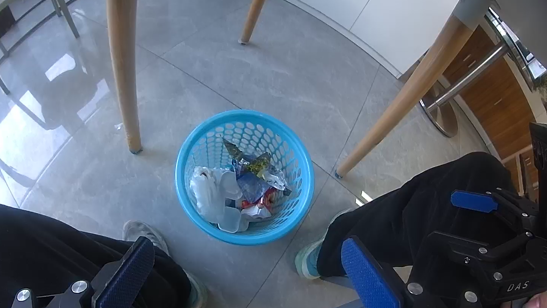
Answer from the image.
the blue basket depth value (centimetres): 52.5
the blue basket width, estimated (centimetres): 26.7
